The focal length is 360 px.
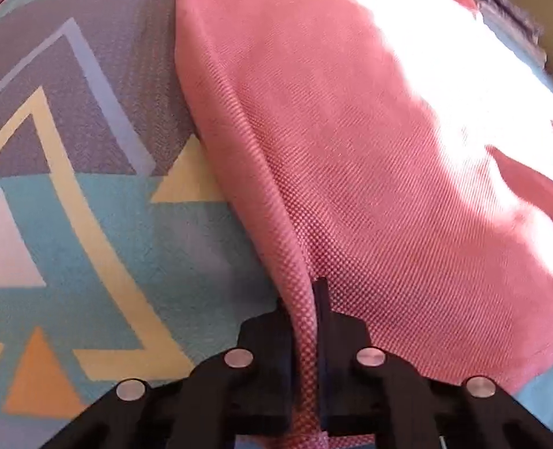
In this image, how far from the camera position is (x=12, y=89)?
135 millimetres

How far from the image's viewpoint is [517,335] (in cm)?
13.7

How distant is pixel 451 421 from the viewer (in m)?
0.065

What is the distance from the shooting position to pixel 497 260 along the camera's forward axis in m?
0.155

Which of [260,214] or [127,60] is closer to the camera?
[260,214]

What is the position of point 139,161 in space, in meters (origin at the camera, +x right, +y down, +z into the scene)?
(-0.055, -0.024, 0.132)

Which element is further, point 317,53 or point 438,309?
point 317,53

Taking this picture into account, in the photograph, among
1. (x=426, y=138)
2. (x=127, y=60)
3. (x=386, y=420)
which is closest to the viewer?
(x=386, y=420)

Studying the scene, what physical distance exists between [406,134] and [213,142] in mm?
105

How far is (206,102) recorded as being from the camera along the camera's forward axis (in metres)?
0.137

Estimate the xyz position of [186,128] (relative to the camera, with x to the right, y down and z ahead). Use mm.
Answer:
(-39, -40, 145)

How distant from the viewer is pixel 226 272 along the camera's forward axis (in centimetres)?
12.1

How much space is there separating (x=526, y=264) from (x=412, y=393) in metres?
0.144

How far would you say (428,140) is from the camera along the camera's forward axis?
7.09 inches

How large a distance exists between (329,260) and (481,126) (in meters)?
0.172

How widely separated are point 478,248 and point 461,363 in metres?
0.060

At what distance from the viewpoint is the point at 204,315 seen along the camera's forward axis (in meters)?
0.113

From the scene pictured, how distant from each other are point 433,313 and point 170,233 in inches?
4.20

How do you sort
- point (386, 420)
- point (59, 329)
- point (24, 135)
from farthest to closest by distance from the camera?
1. point (24, 135)
2. point (59, 329)
3. point (386, 420)

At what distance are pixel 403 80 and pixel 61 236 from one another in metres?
0.207

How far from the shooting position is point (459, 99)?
0.733 ft

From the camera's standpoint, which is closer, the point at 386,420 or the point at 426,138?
the point at 386,420

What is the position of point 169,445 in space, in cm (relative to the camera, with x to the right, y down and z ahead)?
(-2.0, 4.1, 5.4)
